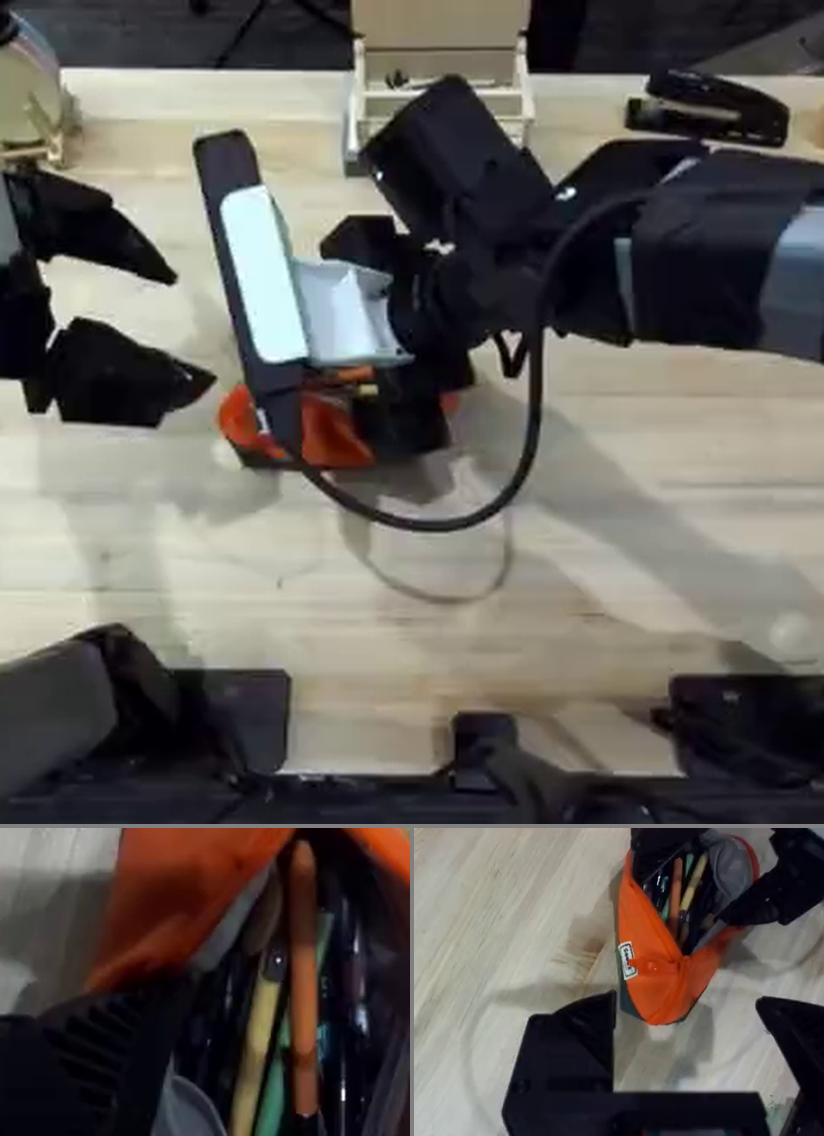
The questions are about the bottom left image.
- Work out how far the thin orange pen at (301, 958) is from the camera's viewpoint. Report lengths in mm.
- 213 mm.
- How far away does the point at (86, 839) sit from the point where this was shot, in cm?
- 24.4 cm.
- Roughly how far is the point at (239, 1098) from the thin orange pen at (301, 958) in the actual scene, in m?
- 0.067 m.
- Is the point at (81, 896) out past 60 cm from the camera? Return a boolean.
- False
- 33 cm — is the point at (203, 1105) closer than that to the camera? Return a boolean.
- True
